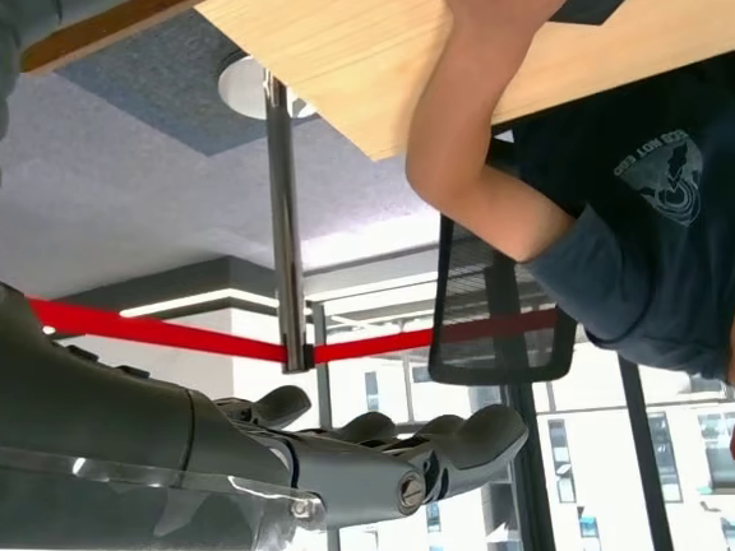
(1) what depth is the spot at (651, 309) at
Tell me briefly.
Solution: Around 0.525 m.
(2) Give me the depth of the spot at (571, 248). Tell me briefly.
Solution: Roughly 0.493 m from the viewpoint.
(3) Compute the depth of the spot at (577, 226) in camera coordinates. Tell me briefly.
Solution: 0.489 m or so.
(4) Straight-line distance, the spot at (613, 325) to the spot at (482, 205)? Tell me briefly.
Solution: Straight line: 0.183 m.
